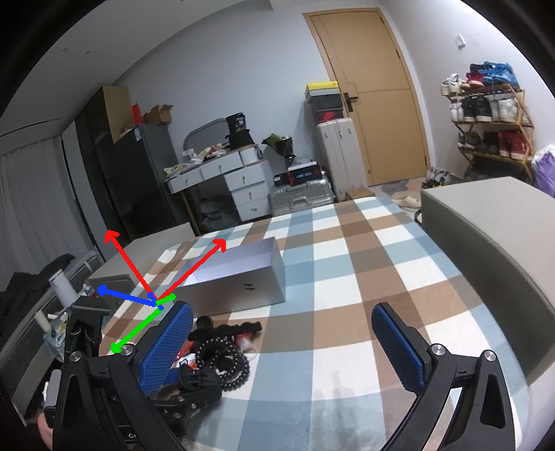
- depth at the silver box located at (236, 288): 0.3 meters
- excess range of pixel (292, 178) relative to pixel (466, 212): 1.3 meters
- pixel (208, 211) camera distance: 2.1 meters
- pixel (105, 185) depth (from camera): 1.9 meters
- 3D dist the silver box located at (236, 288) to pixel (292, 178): 1.3 meters
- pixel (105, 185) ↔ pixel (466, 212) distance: 3.1 meters
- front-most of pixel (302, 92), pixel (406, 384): pixel (406, 384)
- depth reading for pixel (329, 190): 1.5 meters
